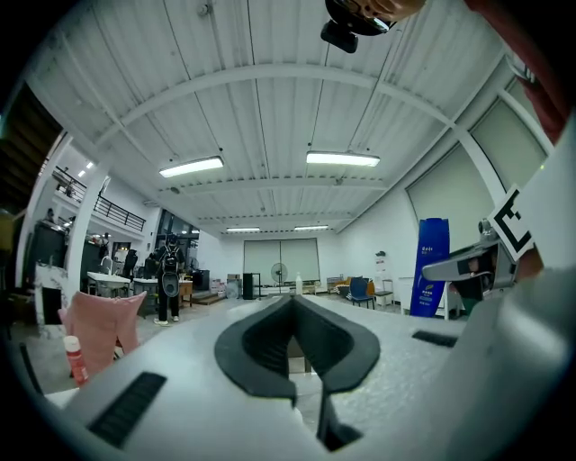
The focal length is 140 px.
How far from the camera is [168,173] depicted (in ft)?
5.64

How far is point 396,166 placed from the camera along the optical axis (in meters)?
2.24

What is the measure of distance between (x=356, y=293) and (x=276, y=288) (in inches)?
120.27

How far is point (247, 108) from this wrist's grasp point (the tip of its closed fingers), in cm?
199.7

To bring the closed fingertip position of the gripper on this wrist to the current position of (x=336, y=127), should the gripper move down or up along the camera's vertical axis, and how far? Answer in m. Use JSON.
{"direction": "up", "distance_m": 1.460}

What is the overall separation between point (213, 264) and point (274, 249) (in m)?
2.55

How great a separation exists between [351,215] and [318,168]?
2.66 metres

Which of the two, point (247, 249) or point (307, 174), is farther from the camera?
point (247, 249)

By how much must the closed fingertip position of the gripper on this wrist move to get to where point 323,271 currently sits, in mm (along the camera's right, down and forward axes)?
(1284, 1627, 4839)

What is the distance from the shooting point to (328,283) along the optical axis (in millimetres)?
4889

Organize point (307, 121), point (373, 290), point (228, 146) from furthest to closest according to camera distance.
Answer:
point (373, 290)
point (228, 146)
point (307, 121)

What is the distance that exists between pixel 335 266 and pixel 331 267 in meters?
0.15

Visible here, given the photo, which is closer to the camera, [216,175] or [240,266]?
[216,175]

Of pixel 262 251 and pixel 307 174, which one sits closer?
pixel 307 174

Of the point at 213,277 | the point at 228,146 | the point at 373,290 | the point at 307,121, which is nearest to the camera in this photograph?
the point at 307,121

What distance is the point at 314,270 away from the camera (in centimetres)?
495.6

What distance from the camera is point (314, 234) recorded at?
5272 mm

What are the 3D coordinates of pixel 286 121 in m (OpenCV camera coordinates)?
(-0.038, -1.403, 1.530)

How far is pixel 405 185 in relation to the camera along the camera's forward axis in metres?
2.44

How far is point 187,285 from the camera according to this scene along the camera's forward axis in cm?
321.1

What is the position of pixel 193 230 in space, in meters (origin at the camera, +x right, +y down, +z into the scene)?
(-4.121, 0.157, 5.115)

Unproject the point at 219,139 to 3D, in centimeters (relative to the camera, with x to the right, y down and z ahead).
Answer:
(-103.9, -130.6, 167.6)

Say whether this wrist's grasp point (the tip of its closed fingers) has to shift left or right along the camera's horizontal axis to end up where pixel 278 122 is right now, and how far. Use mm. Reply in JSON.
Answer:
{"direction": "left", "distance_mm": 154}

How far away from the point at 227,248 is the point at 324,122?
5202 mm

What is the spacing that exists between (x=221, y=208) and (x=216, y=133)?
2494mm

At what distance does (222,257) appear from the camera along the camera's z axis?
5050mm

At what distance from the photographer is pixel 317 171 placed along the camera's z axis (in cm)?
252.3
